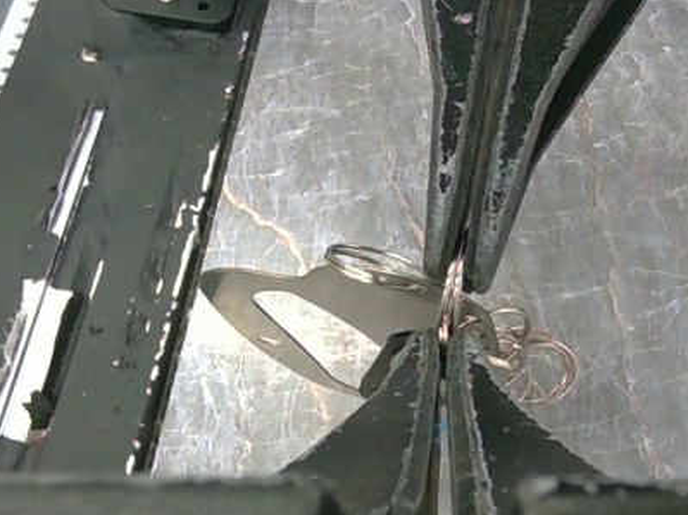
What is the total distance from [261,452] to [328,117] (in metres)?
0.17

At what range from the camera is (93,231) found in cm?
37.9

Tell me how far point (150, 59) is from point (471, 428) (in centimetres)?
36.4

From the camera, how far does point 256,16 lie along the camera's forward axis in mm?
424

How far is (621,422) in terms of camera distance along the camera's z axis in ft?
1.09

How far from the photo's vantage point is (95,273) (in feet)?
1.22

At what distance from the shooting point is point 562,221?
0.37 metres

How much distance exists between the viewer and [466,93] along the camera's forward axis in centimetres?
12.0

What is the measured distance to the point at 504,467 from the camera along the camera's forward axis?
3.11 inches

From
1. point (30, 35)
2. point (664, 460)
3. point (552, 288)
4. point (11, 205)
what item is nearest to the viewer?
point (664, 460)

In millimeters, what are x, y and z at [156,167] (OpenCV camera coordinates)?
(-92, -45, 390)

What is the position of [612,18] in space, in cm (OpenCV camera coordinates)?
(5.7, -5.0, 15.0)

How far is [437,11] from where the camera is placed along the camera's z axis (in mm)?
115

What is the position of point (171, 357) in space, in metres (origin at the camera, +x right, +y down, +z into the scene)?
(-0.077, 0.046, 0.356)

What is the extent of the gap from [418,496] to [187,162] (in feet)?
1.11

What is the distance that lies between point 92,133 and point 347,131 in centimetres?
12.8

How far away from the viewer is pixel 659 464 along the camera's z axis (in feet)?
1.07

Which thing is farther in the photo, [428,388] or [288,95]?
[288,95]

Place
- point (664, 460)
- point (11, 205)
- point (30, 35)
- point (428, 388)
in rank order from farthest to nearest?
point (30, 35), point (11, 205), point (664, 460), point (428, 388)

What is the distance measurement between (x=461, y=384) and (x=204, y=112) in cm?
31.9

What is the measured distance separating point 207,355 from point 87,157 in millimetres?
120

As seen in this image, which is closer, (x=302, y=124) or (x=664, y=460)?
(x=664, y=460)

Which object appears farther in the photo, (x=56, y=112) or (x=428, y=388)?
(x=56, y=112)
